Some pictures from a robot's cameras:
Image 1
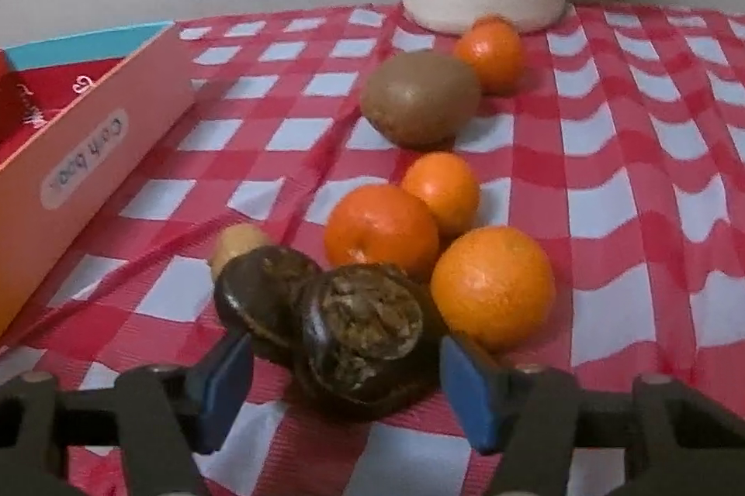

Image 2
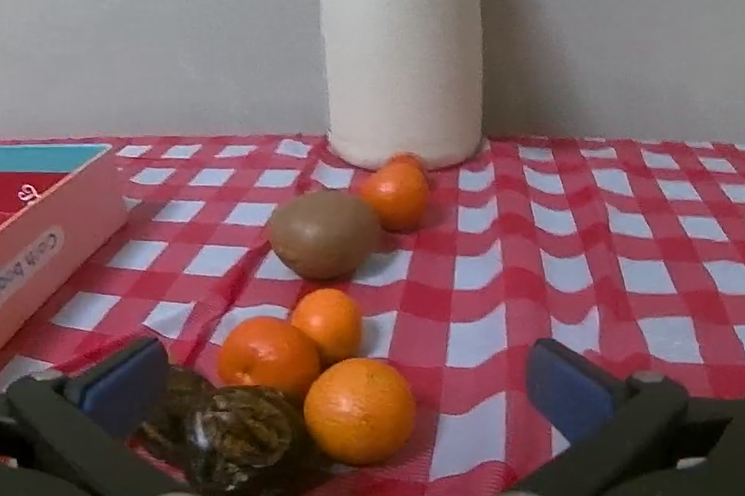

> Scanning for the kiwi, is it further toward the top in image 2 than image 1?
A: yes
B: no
B
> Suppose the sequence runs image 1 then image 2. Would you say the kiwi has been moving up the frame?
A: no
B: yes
A
